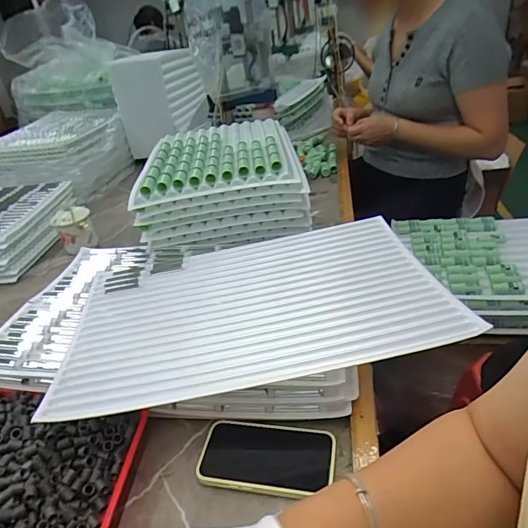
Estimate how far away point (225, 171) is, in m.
0.854
